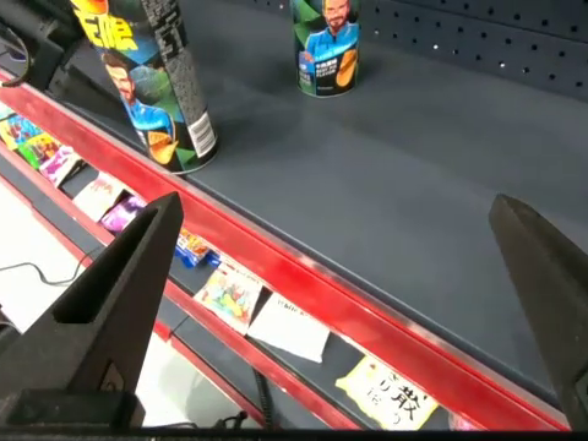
- estimated depth of the surface at column 43, row 186: 1019 mm
- estimated depth of the surface at column 72, row 424: 62 mm
- estimated depth of the surface at column 548, row 303: 92 mm
- estimated depth of the surface at column 338, row 139: 371 mm
- estimated depth of the surface at column 414, row 199: 316 mm
- estimated depth of the surface at column 265, row 107: 417 mm
- d(the surface at column 195, row 28, the surface at column 548, row 303): 581 mm
- depth reading for the surface at column 195, row 28: 559 mm
